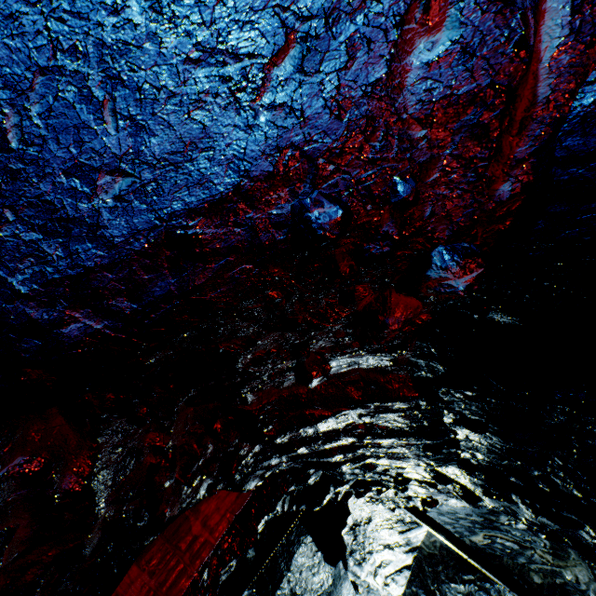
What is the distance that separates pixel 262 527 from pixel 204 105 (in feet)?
38.3

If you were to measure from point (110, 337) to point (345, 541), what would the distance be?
8.57 m

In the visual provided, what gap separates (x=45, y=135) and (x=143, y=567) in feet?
13.0

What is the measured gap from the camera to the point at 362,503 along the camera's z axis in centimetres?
624

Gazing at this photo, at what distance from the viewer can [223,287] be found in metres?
1.24

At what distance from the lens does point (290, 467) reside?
372 centimetres

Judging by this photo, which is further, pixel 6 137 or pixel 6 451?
pixel 6 451

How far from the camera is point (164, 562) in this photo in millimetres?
3146

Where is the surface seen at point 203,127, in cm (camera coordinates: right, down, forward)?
(-32, -59, 102)

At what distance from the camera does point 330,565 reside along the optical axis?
976cm

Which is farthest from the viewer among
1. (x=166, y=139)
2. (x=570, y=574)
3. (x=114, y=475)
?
(x=570, y=574)

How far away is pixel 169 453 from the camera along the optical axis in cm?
245

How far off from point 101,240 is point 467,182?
1.37 meters

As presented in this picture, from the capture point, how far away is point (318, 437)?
3.04 m

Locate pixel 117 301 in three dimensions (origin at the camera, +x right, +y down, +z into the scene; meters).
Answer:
(-0.73, 0.01, 1.20)

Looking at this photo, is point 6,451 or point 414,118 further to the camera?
point 6,451

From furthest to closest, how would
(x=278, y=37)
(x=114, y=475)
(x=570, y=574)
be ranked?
(x=570, y=574), (x=114, y=475), (x=278, y=37)

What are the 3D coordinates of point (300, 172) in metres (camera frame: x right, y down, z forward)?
(0.01, -0.44, 1.04)

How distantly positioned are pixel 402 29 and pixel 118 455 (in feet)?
9.26

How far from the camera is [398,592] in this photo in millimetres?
8156

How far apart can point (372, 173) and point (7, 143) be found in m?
1.31

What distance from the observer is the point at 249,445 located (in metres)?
2.97

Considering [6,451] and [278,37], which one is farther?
[6,451]
